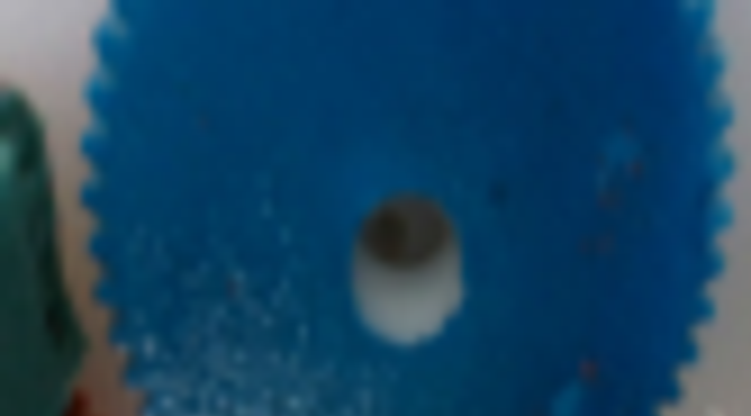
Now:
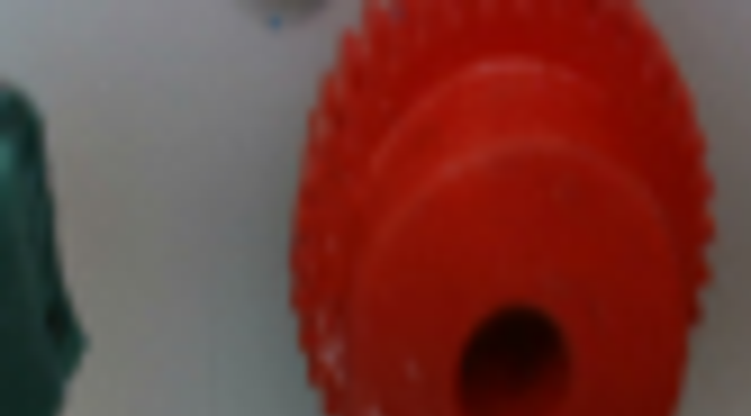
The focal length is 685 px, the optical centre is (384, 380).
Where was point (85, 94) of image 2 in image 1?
out of view
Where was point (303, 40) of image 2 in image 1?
out of view
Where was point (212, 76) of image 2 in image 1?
out of view
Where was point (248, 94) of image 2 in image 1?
out of view
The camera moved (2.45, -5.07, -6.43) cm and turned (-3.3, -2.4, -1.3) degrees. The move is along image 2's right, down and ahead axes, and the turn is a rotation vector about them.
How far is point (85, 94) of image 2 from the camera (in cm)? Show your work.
Match in image 1: out of view, so can't triangulate
Estimated depth: about 31.1 cm
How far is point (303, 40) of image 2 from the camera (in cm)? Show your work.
Match in image 1: out of view, so can't triangulate
Estimated depth: about 30.6 cm
